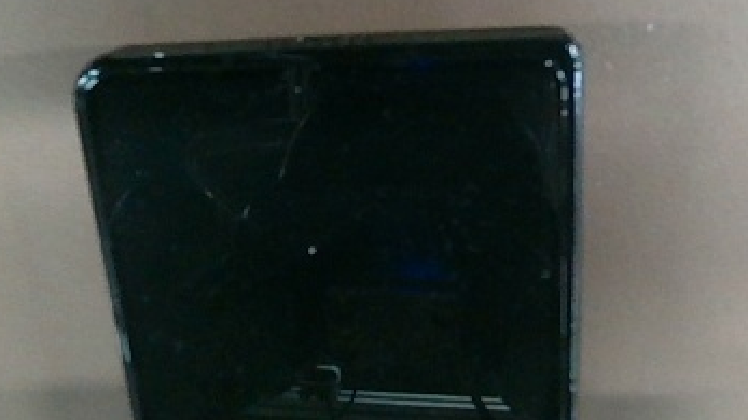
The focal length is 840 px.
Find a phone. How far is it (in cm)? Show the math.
Pixel: (337, 218)
Opposite edges: (126, 357), (574, 353)
Apparent size = √((574 − 126)² + (357 − 353)²) = 448 px
True size ≈ 6.9 cm
Distance from the camera = focal length × true size / apparent size = 840 × 6.9 / 448 = 12.9 cm
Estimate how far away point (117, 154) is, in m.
0.119
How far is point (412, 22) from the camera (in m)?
0.136
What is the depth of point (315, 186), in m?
0.118
